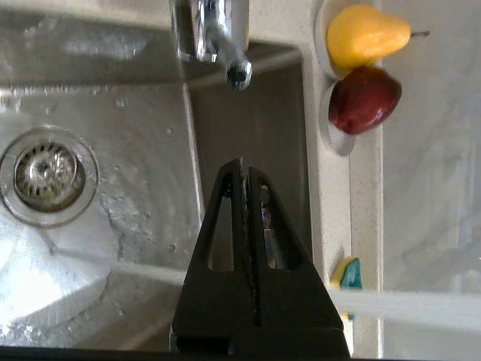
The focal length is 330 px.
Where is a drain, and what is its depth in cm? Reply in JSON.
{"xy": [48, 172], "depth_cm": 41.0}
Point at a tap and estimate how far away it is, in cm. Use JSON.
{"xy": [218, 44], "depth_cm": 20.5}
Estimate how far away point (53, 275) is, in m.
0.423
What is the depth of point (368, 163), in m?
0.517
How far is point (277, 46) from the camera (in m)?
0.409
